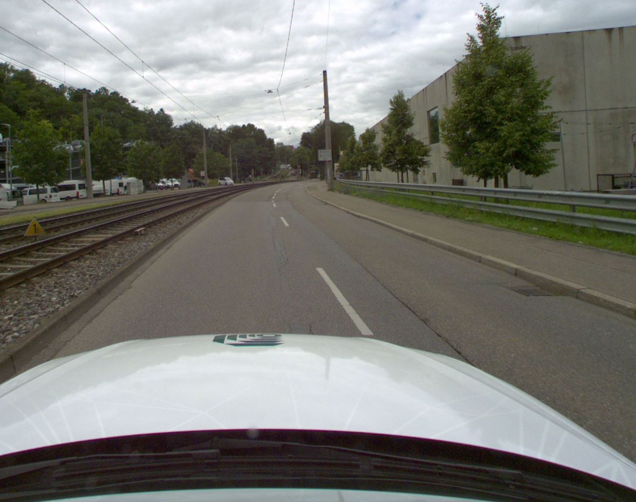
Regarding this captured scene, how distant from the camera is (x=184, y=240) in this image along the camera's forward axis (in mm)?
9977

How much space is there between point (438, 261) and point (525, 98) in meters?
10.3

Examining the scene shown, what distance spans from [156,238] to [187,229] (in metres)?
2.43

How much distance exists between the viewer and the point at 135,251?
787 centimetres

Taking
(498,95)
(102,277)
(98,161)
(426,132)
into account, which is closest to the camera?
(102,277)

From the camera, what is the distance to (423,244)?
9998mm

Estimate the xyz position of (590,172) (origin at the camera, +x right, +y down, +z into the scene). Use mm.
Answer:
(12182, -3761, 21447)

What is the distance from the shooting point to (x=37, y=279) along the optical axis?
604 cm

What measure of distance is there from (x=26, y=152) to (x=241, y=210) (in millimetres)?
24207

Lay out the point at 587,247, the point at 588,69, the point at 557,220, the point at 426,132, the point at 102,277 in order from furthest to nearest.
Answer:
the point at 426,132 → the point at 588,69 → the point at 557,220 → the point at 587,247 → the point at 102,277

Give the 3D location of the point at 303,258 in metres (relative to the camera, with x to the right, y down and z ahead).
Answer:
(-0.33, 0.12, 8.05)

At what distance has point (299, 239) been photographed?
10404 millimetres

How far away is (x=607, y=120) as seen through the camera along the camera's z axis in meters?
21.1

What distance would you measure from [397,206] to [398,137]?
345 inches

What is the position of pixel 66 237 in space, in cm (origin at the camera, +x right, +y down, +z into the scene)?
(-675, -28, 1030)

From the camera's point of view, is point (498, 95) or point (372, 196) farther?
point (372, 196)

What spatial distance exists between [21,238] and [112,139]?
129 ft

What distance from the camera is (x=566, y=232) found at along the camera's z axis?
407 inches

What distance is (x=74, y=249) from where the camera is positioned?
30.0ft

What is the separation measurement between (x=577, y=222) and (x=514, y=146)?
493 cm

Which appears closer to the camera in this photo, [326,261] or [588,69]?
[326,261]

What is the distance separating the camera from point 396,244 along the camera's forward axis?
33.3ft

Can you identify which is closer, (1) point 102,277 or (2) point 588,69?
(1) point 102,277
